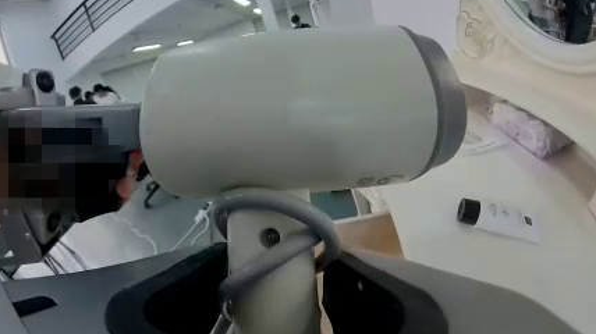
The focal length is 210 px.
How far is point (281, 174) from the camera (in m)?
0.08
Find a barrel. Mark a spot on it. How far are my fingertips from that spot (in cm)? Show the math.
Where the fingertips would meet: pixel (258, 242), depth ≈ 10.7 cm
Barrel: pixel (293, 116), depth ≈ 7.0 cm
Forward = object depth - fingertip depth = 7.0 - 10.7 = -3.7 cm
Right of the fingertips ≈ 1.4 cm
Down from the fingertips ≈ -6.2 cm
Total distance = √(forward² + right² + down²) = √((-3.7)² + 1.4² + (-6.2)²) = 7.4 cm
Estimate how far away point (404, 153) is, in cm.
7.1
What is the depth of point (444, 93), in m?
0.07
